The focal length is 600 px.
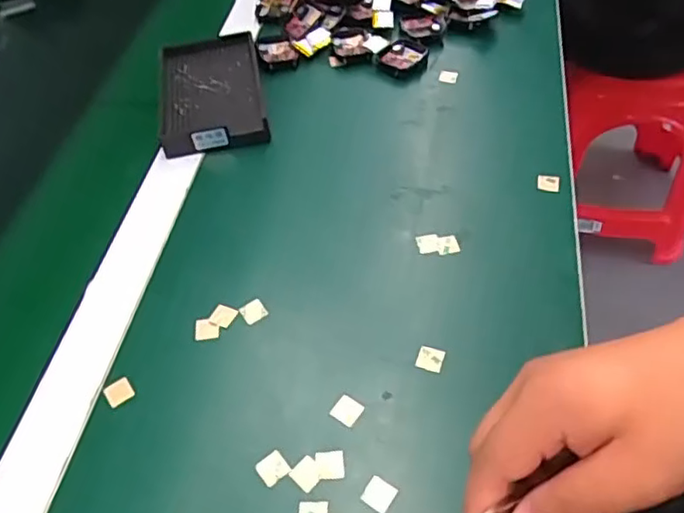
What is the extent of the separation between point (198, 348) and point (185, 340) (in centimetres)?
1.1

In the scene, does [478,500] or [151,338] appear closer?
[478,500]

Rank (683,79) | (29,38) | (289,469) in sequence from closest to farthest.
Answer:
(289,469) → (683,79) → (29,38)

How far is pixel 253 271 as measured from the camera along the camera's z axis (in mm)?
436

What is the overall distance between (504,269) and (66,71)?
1.356m

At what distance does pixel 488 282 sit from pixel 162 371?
22.5cm

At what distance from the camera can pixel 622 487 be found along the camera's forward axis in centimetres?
25.5

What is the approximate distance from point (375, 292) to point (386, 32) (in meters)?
0.300

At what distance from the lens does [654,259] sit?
4.137 feet

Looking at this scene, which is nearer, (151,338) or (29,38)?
(151,338)

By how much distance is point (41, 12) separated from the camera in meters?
1.354

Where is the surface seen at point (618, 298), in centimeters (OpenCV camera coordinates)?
(56.6, 8.6, 123.7)

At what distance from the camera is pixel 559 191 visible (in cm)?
46.4

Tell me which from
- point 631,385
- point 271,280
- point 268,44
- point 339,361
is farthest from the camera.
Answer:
point 268,44

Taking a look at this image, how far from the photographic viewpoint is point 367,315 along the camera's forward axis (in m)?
0.403

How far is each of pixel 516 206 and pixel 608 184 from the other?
115.2cm

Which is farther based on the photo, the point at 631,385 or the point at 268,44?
the point at 268,44

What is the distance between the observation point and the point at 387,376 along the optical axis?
0.375 meters

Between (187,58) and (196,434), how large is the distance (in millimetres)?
369

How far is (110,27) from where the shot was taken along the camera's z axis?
1468 millimetres

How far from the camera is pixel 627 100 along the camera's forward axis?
1.037 meters

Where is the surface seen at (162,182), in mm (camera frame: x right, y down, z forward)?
(-146, -60, 491)

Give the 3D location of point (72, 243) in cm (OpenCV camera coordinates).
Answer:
(-26.2, -1.2, 58.7)
